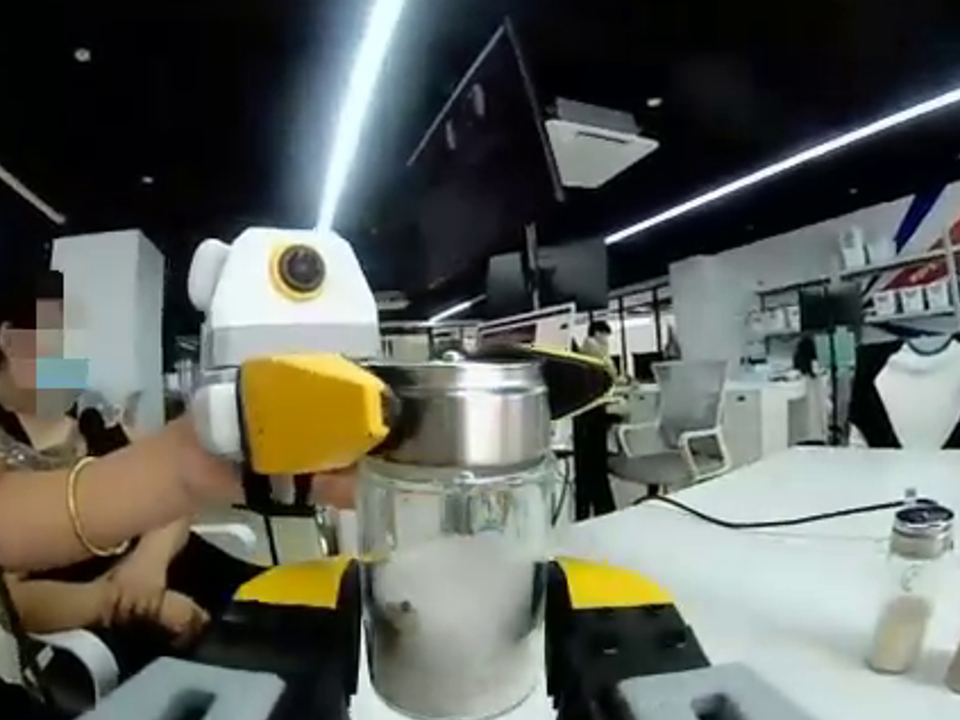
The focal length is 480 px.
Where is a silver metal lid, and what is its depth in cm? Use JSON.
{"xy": [470, 414], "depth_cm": 9.0}
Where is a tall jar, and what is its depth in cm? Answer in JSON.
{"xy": [455, 496], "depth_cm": 8.8}
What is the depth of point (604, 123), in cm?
283.1
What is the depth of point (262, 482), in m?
0.192
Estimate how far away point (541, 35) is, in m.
2.237
